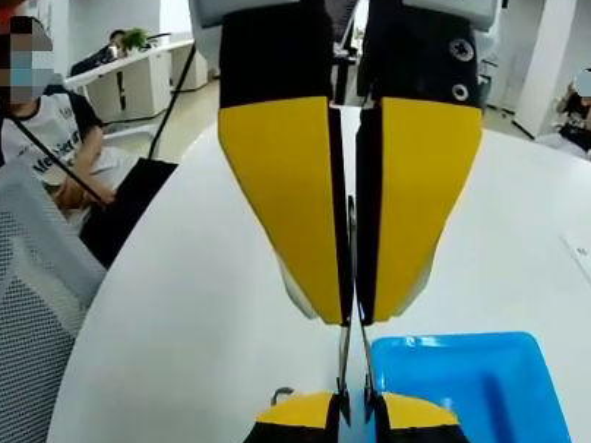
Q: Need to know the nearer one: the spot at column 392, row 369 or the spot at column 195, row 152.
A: spot at column 392, row 369
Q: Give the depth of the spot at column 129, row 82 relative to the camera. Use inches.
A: 112.6
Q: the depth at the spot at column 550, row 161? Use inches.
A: 22.4
